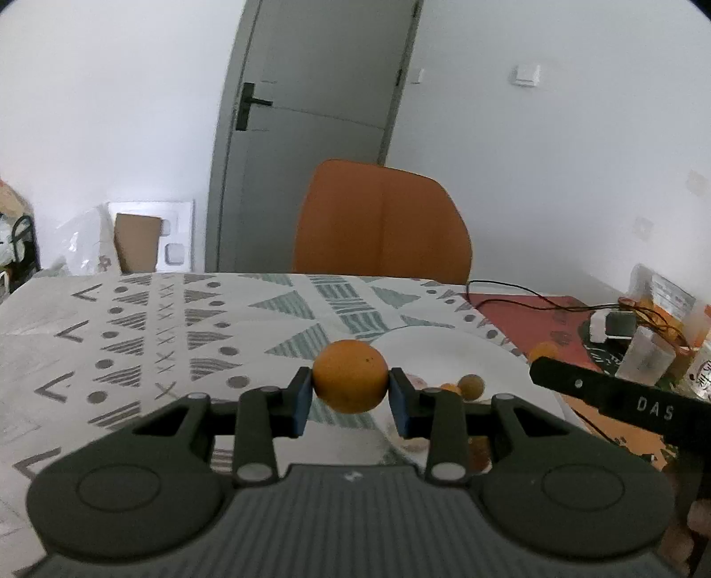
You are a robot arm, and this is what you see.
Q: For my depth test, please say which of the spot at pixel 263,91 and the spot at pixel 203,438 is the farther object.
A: the spot at pixel 263,91
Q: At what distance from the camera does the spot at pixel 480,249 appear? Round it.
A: about 109 centimetres
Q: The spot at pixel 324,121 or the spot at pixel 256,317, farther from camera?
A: the spot at pixel 324,121
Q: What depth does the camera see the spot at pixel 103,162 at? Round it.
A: about 109 centimetres
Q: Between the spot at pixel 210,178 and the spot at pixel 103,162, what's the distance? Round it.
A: about 55 centimetres
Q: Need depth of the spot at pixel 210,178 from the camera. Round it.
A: about 135 centimetres
